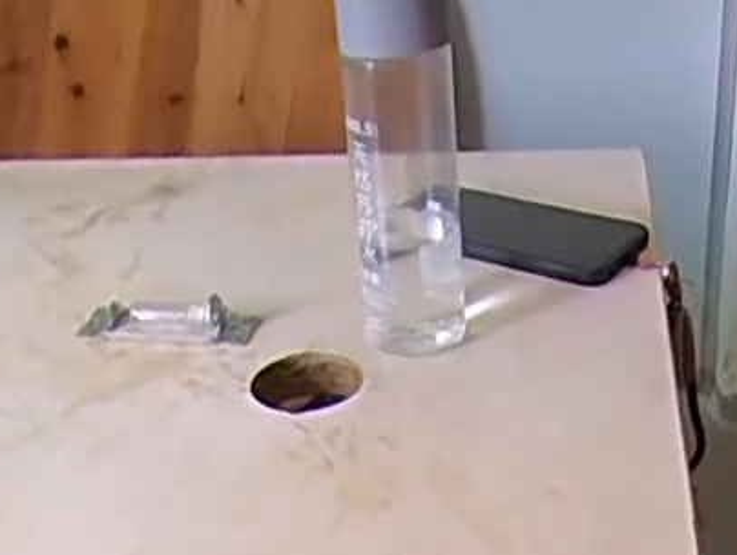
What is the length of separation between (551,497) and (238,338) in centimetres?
22.0

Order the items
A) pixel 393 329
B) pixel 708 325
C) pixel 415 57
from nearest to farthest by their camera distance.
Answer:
pixel 415 57 → pixel 393 329 → pixel 708 325

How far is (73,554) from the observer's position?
1.639ft

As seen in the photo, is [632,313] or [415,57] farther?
[632,313]

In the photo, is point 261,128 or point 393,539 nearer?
point 393,539

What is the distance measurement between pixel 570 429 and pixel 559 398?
2.3cm

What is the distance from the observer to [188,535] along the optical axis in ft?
1.65

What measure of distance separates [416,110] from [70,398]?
0.782ft

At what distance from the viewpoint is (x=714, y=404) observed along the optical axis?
66.39 inches

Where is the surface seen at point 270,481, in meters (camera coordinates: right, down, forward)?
(-0.045, 0.094, 0.530)

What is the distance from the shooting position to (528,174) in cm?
78.0

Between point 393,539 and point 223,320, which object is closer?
point 393,539

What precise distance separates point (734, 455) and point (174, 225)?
1.05m

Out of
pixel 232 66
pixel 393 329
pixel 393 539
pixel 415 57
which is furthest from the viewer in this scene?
pixel 232 66

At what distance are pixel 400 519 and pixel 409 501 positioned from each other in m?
0.01

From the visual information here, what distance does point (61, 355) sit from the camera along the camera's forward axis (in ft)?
2.15

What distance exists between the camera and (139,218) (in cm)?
81.6

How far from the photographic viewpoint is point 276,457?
54.5 centimetres

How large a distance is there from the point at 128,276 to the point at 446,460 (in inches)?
11.67

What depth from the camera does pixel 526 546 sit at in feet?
1.58

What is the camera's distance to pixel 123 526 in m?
0.51

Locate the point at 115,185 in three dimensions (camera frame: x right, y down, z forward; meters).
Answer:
(-0.187, -0.068, 0.863)

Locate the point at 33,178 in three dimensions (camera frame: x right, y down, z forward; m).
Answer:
(-0.255, -0.076, 0.891)
